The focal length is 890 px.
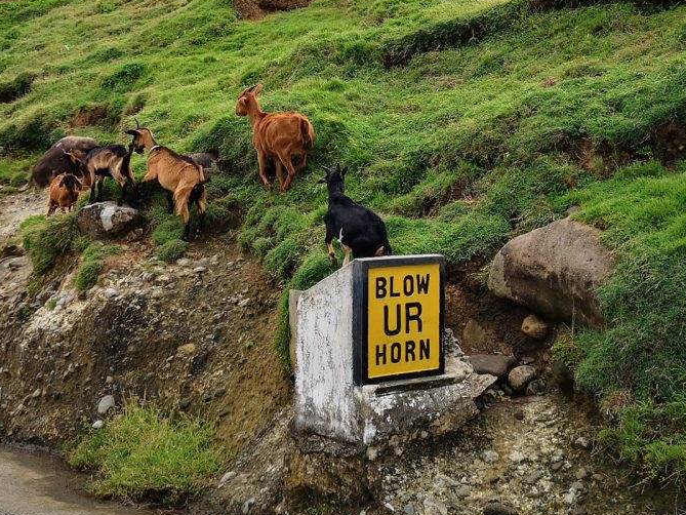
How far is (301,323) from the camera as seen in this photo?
7210 millimetres

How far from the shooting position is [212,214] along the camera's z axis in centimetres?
1129

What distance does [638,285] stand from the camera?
667 cm

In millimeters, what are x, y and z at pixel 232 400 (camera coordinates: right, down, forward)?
(-1054, 1361, 8491)

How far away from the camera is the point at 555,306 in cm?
722

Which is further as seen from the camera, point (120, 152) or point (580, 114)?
point (120, 152)

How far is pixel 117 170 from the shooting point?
12.2 metres

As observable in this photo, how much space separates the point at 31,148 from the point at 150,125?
384cm

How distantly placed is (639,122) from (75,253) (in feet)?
24.2

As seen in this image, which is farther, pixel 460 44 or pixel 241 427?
pixel 460 44

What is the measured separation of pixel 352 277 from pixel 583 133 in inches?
160

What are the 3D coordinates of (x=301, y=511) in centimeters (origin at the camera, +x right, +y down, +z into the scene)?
(-31, 190, 669)

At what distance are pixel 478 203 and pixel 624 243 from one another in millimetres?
2111

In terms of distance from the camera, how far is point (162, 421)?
28.4 feet

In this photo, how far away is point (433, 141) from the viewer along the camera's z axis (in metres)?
10.6

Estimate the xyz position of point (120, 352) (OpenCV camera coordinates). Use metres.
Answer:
(-2.42, 1.03, 9.71)

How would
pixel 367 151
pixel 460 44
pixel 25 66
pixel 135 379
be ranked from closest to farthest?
pixel 135 379
pixel 367 151
pixel 460 44
pixel 25 66

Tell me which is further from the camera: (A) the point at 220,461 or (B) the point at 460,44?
(B) the point at 460,44

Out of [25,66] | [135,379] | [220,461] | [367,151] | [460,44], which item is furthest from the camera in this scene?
[25,66]

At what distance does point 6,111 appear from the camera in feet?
64.3

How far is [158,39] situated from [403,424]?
1667cm

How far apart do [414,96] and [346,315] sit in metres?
7.15

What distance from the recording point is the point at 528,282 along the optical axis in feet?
24.3
